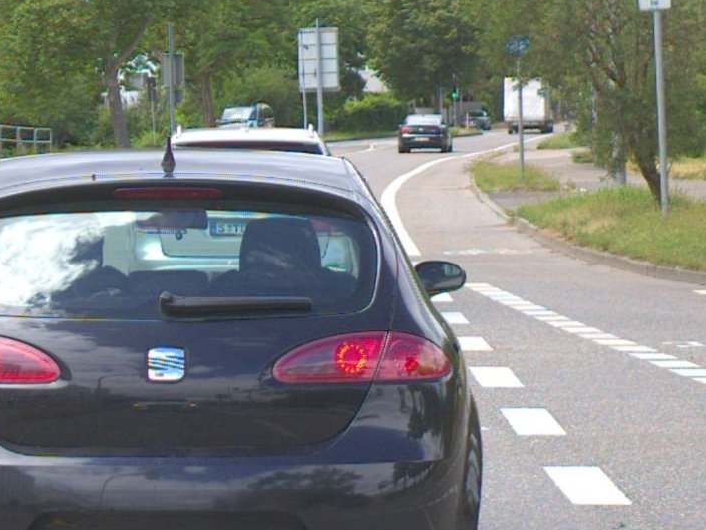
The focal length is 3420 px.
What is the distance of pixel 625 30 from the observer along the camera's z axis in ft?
129

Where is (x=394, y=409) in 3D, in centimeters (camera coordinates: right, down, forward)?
(10, 36, 869)

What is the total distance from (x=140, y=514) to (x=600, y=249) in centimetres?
2918

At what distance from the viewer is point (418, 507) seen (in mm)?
8700

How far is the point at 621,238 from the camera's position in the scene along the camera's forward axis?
3736 centimetres

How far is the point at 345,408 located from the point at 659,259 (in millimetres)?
25416

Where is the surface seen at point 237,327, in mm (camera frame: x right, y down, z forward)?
(-312, 169, 9246)

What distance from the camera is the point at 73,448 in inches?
337

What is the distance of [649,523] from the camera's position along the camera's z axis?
13607 millimetres

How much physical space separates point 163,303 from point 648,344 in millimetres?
15098

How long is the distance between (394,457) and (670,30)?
30731mm

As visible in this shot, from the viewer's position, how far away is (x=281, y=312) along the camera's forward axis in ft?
30.1

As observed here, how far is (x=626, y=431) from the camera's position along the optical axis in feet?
57.3

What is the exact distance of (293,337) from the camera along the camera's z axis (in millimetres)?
8663

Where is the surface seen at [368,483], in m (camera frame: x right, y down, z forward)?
(0.04, 0.54, 8.53)

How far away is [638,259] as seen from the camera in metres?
34.8

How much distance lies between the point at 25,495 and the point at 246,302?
1713mm
